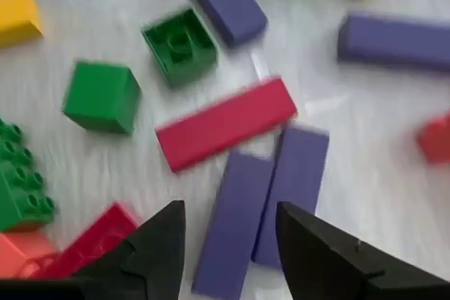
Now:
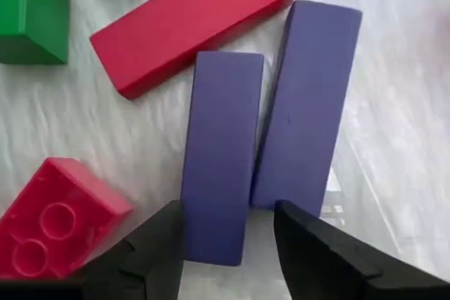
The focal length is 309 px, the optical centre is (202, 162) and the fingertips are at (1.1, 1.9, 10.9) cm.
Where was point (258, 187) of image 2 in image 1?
[259, 246]
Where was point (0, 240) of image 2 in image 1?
[70, 254]
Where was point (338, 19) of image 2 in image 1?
[313, 142]
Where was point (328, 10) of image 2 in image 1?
[307, 136]
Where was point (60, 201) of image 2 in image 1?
[117, 233]
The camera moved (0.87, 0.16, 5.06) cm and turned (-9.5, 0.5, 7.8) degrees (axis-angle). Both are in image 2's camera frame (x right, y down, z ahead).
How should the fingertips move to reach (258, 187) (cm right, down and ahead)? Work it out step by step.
Match in image 1: (259, 246)
Lens distortion: small
Without the rotation = (259, 246) rotated by (9.5, -0.5, -7.8) degrees = (262, 185)
Disparity in x = 262 - 258 = 4 px, too small to triangulate
Depth by eye: about 11.0 cm
Right of the camera = (x - centre x) * depth / focal length = (258 - 202) * 11.0 / 309 = 2.0 cm
Down from the camera = (y - centre y) * depth / focal length = (187 - 162) * 11.0 / 309 = 0.9 cm
Offset = (right, down, depth) - fingertips = (2.0, 0.9, 11.0) - (1.1, 1.9, 10.9) = (0.9, -1.0, 0.1) cm
Is that point where the fingertips would close? yes
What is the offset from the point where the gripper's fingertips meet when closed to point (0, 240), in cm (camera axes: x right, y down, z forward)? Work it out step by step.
Match in image 1: (70, 254)
Lens distortion: small
Without the rotation = (70, 254) rotated by (9.5, -0.5, -7.8) degrees = (82, 217)
Disparity in x = 82 - 0 = 82 px
Pixels from centre = 82 - 202 = -120 px
Depth = (focal length * move right - pixels from centre * move ahead) / disparity = (309 * 0.87 - (-120) * 5.06) / 82 = (268.83 - (-607.2)) / 82 = 876.03 / 82 = 10.7 cm
Right of the camera = (x - centre x) * depth / focal length = (0 - 202) * 10.7 / 309 = -7.0 cm
Down from the camera = (y - centre y) * depth / focal length = (240 - 162) * 10.7 / 309 = 2.7 cm
Offset = (right, down, depth) - fingertips = (-7.0, 2.7, 10.7) - (1.1, 1.9, 10.9) = (-8.1, 0.8, -0.2) cm
Is that point where the fingertips would close? no
